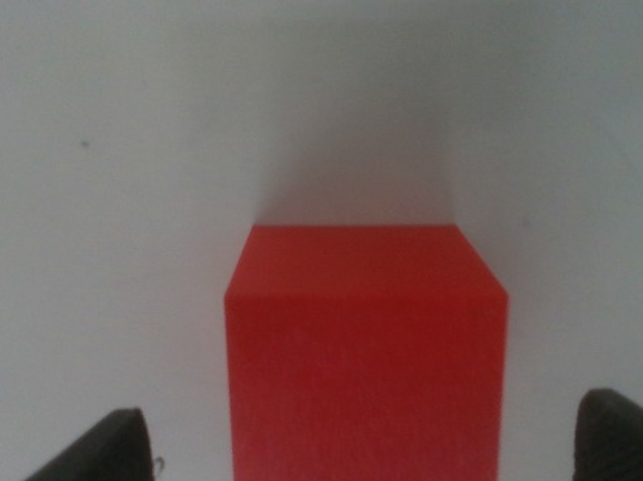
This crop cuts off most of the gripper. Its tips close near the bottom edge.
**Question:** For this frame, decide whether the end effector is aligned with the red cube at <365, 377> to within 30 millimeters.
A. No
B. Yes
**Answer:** B

